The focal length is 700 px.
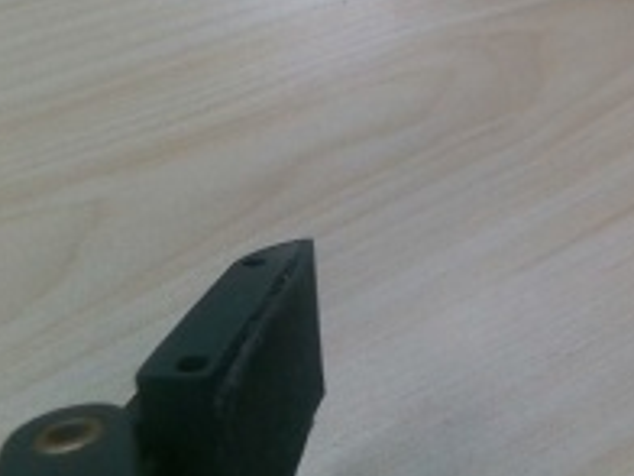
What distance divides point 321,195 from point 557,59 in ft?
0.263

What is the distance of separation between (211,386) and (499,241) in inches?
4.28

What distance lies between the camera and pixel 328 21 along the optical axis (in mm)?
207

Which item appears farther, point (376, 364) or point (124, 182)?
point (124, 182)

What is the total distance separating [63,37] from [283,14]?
60 mm

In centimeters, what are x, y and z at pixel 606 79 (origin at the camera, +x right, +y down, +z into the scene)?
(8.2, -4.5, 18.8)

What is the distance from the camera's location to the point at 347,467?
14.3 cm

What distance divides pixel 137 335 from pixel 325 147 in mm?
63

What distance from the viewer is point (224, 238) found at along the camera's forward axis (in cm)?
17.2

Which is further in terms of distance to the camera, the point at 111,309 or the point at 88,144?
the point at 88,144

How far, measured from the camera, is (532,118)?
7.19 inches

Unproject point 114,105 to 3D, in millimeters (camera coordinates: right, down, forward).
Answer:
(-50, -34, 196)

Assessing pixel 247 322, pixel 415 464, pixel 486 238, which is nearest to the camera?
pixel 247 322

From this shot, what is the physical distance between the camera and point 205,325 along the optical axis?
3.21 inches

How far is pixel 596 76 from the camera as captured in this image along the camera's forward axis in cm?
18.9

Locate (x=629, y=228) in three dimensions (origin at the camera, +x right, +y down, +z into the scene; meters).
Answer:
(0.077, -0.002, 0.163)

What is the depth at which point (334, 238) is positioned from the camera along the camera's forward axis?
0.556 feet

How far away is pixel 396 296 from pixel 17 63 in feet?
0.399

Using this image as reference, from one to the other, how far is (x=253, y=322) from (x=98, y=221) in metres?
0.105

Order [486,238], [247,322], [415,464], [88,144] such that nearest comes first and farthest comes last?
[247,322]
[415,464]
[486,238]
[88,144]

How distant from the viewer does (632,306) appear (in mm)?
153

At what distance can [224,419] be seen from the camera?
71 mm
